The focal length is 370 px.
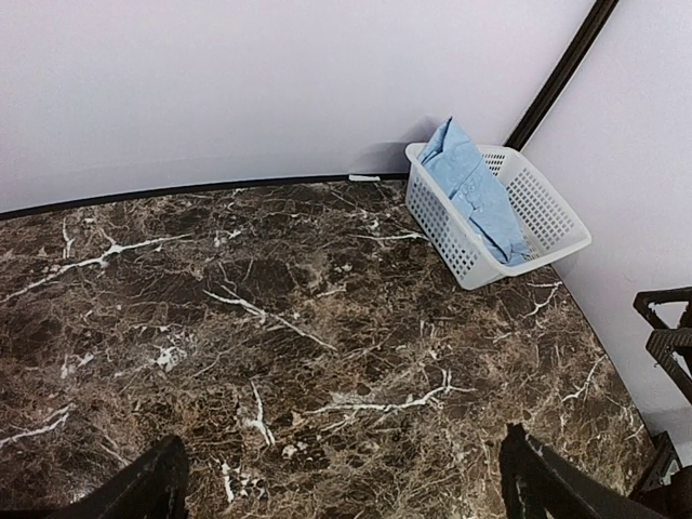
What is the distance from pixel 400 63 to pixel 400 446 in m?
0.52

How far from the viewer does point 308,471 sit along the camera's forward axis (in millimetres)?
329

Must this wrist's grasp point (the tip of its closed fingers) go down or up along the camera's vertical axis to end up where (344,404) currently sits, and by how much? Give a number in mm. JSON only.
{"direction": "down", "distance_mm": 104}

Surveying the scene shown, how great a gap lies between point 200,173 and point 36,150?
0.825ft

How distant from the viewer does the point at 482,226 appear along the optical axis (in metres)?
0.62

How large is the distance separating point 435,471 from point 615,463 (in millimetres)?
363

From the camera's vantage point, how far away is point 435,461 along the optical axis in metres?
0.37

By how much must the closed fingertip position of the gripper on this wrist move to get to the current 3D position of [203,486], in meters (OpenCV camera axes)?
(-0.127, 0.158, 0.197)

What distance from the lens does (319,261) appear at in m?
0.50

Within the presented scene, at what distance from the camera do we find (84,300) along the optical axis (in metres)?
0.36

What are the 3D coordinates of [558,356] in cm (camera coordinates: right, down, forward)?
(36.9, 15.9, 52.8)

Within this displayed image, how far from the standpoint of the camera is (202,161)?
1.676 ft

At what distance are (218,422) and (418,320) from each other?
0.29 m

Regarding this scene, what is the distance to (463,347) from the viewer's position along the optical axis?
18.97 inches

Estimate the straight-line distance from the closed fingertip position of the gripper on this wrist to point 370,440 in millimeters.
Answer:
311

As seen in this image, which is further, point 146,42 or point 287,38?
point 287,38

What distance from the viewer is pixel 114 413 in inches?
11.82

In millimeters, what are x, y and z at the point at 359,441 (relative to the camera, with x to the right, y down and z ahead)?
(24, 193, 364)

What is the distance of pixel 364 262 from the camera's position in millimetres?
524

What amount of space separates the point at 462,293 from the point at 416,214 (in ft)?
0.49

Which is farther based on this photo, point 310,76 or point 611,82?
point 611,82

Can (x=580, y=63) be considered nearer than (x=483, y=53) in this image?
No

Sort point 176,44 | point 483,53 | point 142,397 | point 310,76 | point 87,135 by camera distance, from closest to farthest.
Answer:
point 142,397, point 176,44, point 87,135, point 310,76, point 483,53

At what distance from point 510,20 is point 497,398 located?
59.7 cm

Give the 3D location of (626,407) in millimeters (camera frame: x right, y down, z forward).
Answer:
(537, 271, 503)

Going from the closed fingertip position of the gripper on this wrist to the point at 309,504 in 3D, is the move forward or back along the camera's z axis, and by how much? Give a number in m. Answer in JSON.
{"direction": "forward", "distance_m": 0.215}

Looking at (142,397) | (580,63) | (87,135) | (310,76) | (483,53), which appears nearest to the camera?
(142,397)
